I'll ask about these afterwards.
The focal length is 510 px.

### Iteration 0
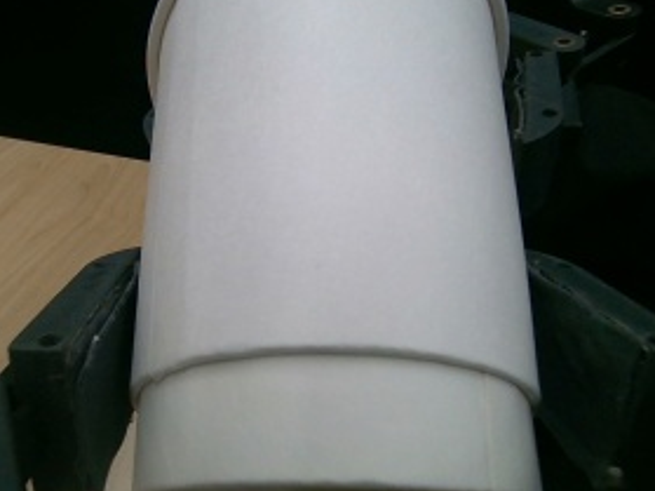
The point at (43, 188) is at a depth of 0.46 m.

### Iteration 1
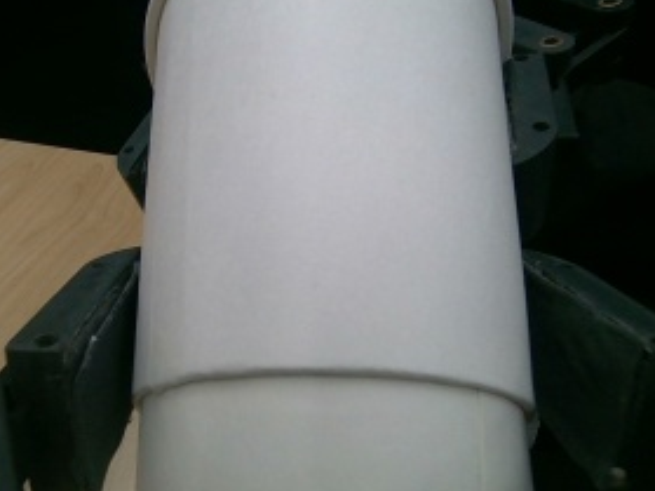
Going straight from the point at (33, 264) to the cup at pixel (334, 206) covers 0.38 m.
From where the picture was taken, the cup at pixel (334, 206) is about 0.06 m away.
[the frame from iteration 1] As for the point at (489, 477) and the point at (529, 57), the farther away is the point at (529, 57).
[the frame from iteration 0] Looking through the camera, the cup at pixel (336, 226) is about 0.06 m away.
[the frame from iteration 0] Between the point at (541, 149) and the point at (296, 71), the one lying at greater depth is the point at (541, 149).
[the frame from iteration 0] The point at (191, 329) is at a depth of 0.06 m.
